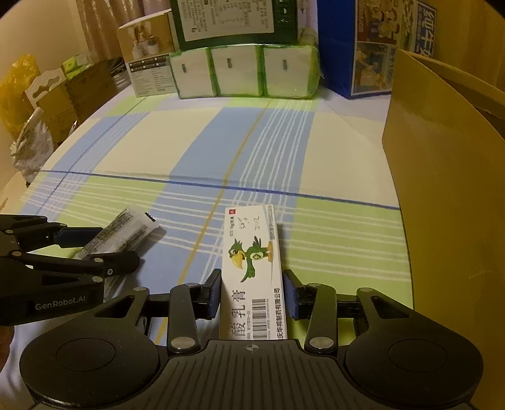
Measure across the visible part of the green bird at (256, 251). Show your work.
Actual size ≈ 2.6 cm
Endpoints: (233, 263), (272, 245)
Size in the image = √((272 - 233)² + (263 - 245)²) = 43 px
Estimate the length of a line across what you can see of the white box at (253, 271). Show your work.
Actual size ≈ 3.5 cm
Endpoints: (222, 273), (281, 271)
Size in the image = √((281 - 222)² + (273 - 271)²) = 59 px
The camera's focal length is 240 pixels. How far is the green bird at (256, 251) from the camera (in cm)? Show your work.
Depth = focal length × actual size / size in the image = 240 × 2.6 / 43 = 14.5 cm
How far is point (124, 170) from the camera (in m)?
0.281
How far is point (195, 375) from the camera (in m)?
0.046
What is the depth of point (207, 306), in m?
0.097
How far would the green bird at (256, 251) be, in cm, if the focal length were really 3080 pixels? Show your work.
Depth = focal length × actual size / size in the image = 3080 × 2.6 / 43 = 186.2 cm
